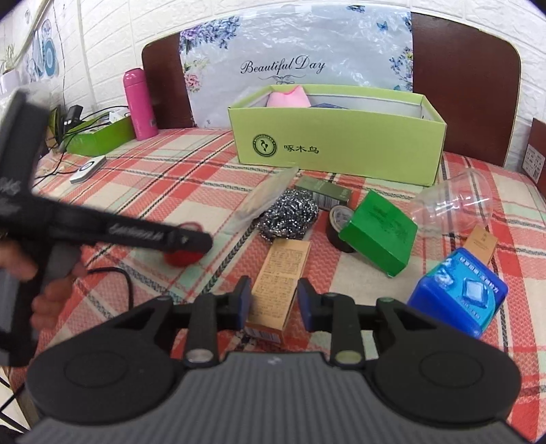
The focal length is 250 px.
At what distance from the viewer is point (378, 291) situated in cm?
18.4

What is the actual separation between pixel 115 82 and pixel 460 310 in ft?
3.152

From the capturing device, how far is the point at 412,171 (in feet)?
0.911

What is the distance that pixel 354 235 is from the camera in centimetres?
19.4

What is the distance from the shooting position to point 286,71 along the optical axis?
0.414 metres

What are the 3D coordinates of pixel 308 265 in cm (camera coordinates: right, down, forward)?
(2.9, 3.7, 21.2)

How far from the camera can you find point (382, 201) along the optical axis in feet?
0.720

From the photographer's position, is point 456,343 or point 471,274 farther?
point 471,274

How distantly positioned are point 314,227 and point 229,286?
0.333ft

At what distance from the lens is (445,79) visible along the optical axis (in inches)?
11.71

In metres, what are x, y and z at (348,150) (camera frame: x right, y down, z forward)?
(0.092, -0.089, 0.294)

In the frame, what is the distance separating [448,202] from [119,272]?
335 millimetres

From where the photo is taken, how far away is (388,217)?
8.13 inches

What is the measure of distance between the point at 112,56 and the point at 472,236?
38.37 inches

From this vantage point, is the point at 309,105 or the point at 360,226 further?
the point at 309,105

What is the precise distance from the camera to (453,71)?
0.282 meters

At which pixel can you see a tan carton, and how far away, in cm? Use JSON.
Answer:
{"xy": [280, 283], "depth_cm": 15.5}

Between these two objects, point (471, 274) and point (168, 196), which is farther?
point (168, 196)
